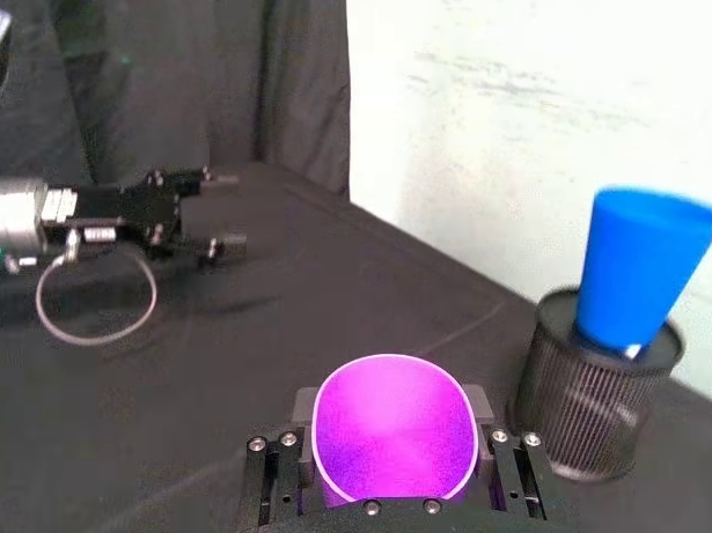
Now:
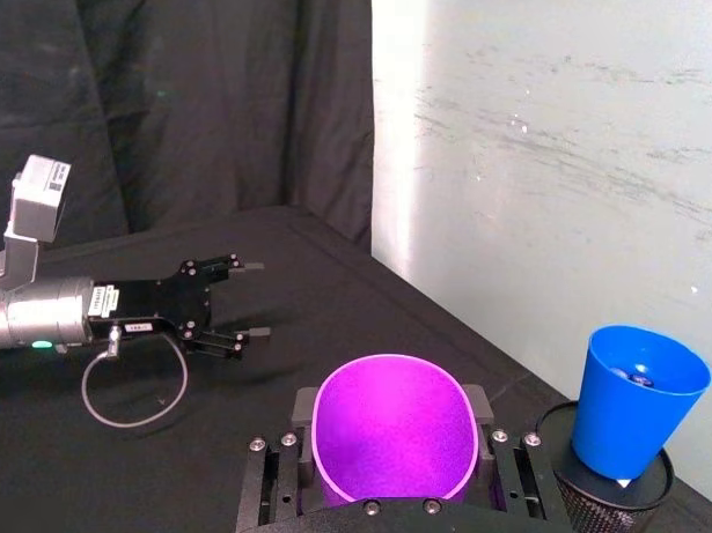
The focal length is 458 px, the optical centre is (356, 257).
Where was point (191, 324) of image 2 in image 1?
[159, 227]
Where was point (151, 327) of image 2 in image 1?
[114, 235]
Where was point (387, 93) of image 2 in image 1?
[362, 51]
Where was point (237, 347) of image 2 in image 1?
[211, 253]
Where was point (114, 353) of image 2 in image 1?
[72, 258]
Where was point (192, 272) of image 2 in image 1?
[160, 181]
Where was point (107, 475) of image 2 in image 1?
[67, 397]
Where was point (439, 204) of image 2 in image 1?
[418, 162]
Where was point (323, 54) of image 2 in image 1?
[296, 3]
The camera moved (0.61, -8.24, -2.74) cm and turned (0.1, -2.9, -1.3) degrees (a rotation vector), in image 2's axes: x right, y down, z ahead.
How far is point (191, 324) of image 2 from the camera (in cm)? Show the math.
Same point in image 1: (159, 227)
Lens distortion: small
Corrected for the turn = (159, 227) rotated by (-0.1, 2.9, 1.3) degrees = (187, 224)
Parallax in y = 224 − 324 = -100 px
Pixels from centre = 224 − 257 = -33 px
Depth = (focal length × move down − pixels from centre × move ahead) ÷ parallax = (458 × (-8.24) − (-33) × (-2.74)) ÷ (-100) = (-3773.92 − 90.42) ÷ (-100) = -3864.34 ÷ (-100) = 38.6 cm
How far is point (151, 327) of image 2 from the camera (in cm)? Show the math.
Same point in image 1: (114, 235)
Lens distortion: small
Corrected for the turn = (114, 235) rotated by (-0.1, 2.9, 1.3) degrees = (143, 231)
Parallax in y = 231 − 327 = -96 px
Pixels from centre = 231 − 257 = -26 px
Depth = (focal length × move down − pixels from centre × move ahead) ÷ parallax = (458 × (-8.24) − (-26) × (-2.74)) ÷ (-96) = (-3773.92 − 71.24) ÷ (-96) = -3845.16 ÷ (-96) = 40.1 cm
